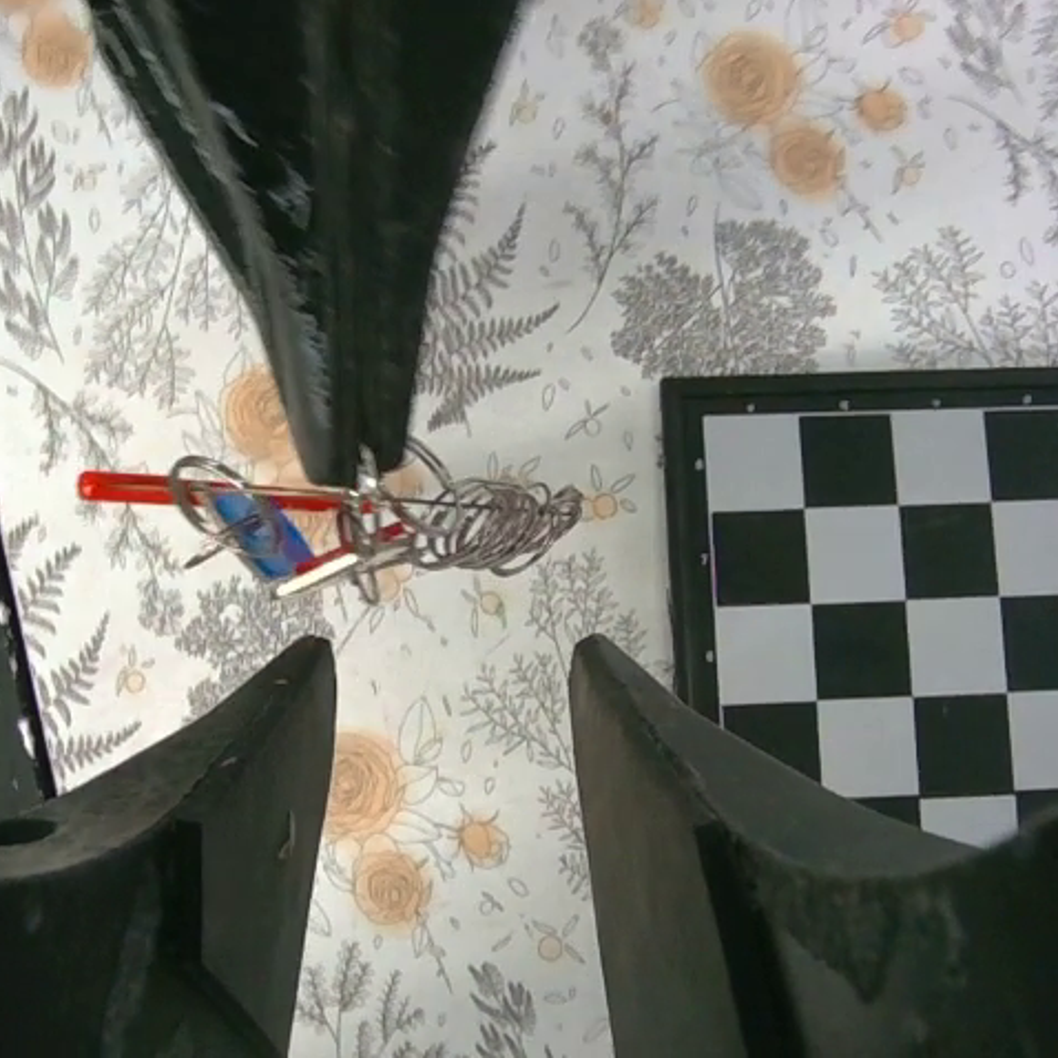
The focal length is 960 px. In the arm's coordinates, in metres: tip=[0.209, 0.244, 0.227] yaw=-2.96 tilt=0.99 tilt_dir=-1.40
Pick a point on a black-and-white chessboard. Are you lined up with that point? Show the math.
Black-and-white chessboard: pixel (1030, 572)
Spot straight below the gripper: (450, 650)
Offset right in the image ~ 0.216 m
Offset up in the image ~ 0.028 m
Image right, in the arm's axes = (cos(yaw), sin(yaw)) = (cos(-2.96), sin(-2.96)) = (-0.984, -0.181)
Image up, in the arm's axes = (-sin(yaw), cos(yaw)) = (0.181, -0.984)
Move = offset right * image right + offset up * image up = 0.216 * (-0.984, -0.181) + 0.028 * (0.181, -0.984) = (-0.207, -0.067) m
Goal = tip + move = (0.209, 0.244) + (-0.207, -0.067) = (0.002, 0.177) m
Distance to move = sqrt((-0.207)**2 + (-0.067)**2) = 0.218 m
Lined up (within 0.02 m)? 0.218 >= 0.02, so no
